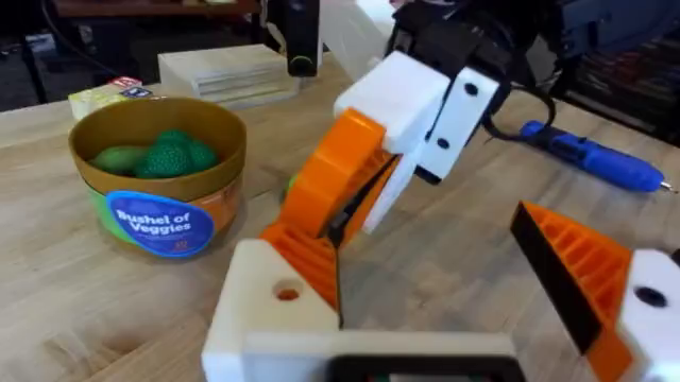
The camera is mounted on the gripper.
Prompt: Point (446, 149) is how far from the camera?
Response: 22.8 cm.

Prompt: Is point (53, 294) further back in the scene than point (104, 40)? Return a boolean.
Response: False

Prompt: Please report the distance between the lens and point (372, 139).
Response: 14.7 cm.

Prompt: how far away is point (446, 123) from the camera in this shot
Response: 21.4 cm.

